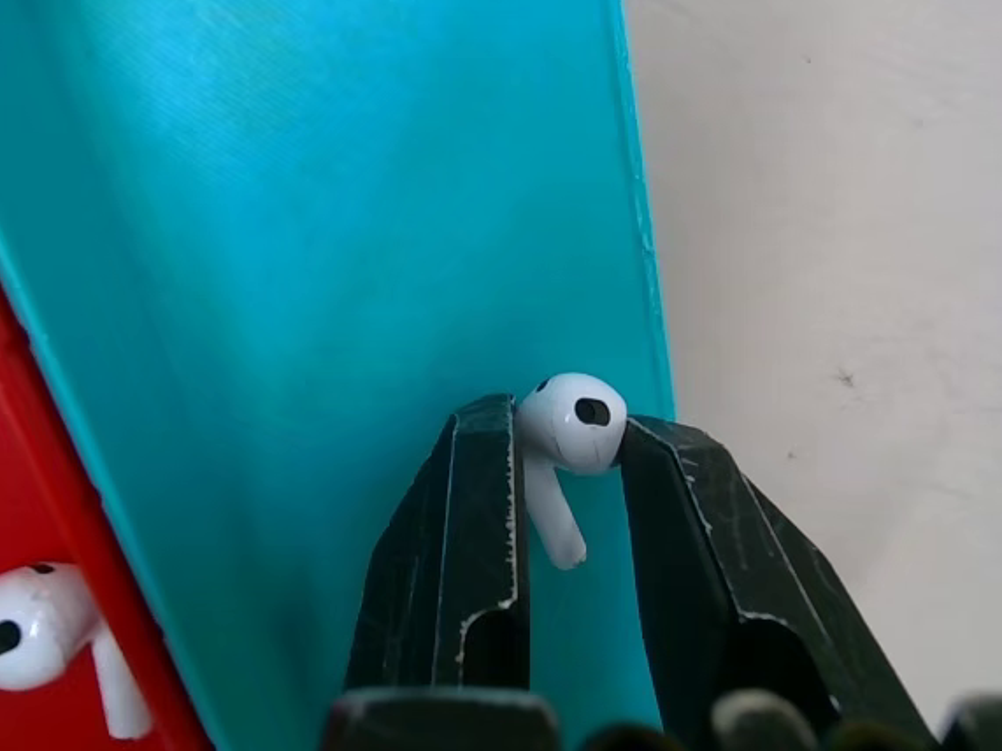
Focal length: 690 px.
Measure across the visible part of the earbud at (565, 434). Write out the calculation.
Real size ≈ 2.4 cm
Opposite edges: (537, 527), (584, 374)
Size in the image = √((584 − 537)² + (527 − 374)²) = 160 px
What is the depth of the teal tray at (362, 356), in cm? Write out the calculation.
Real size ≈ 8.6 cm
Opposite edges: (54, 396), (662, 318)
Size in the image = √((662 − 54)² + (396 − 318)²) = 613 px
Distance from the camera = focal length × real size ÷ size in the image = 690 × 8.6 ÷ 613 = 9.7 cm
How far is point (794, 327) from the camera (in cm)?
12.9
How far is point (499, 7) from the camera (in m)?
0.099
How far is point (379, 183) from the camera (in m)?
0.097
